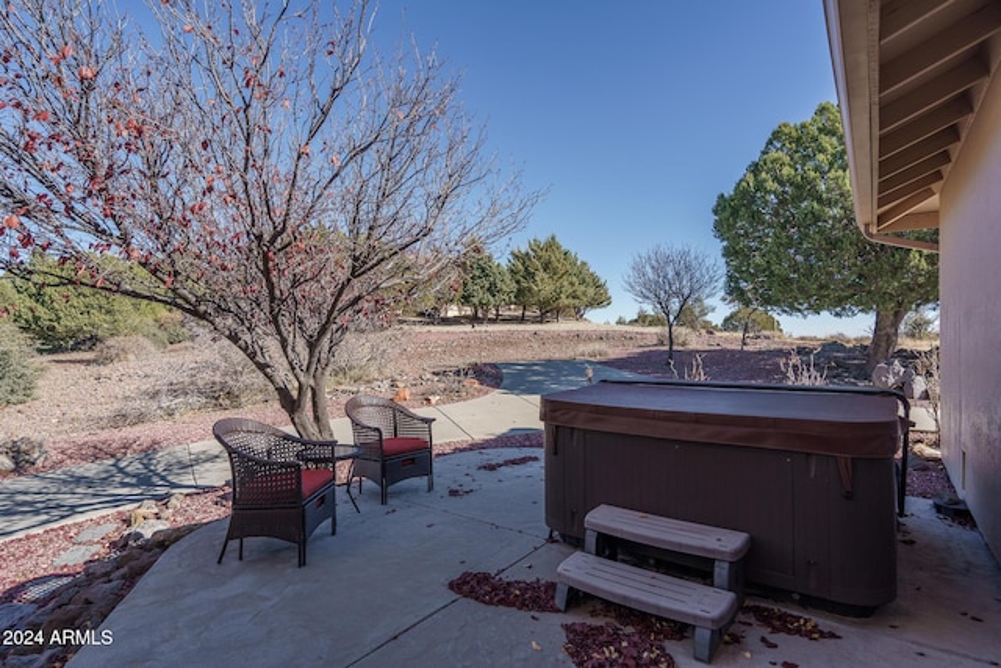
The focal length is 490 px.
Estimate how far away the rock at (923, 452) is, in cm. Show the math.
Edges: (910, 446), (941, 457)
True size ≈ 38.0 cm
Apparent size = √((941 − 910)² + (457 − 446)²) = 33 px
Distance from the camera = focal length × true size ÷ apparent size = 490 × 38.0 ÷ 33 = 564.2 cm
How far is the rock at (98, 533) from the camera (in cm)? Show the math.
Edges: (73, 540), (117, 526)
True size ≈ 39.1 cm
Apparent size = √((117 − 73)² + (540 − 526)²) = 46 px
Distance from the camera = focal length × true size ÷ apparent size = 490 × 39.1 ÷ 46 = 416.5 cm
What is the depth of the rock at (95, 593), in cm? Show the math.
Edges: (72, 599), (122, 590)
True size ≈ 30.1 cm
Apparent size = √((122 − 72)² + (599 − 590)²) = 51 px
Distance from the camera = focal length × true size ÷ apparent size = 490 × 30.1 ÷ 51 = 289.2 cm
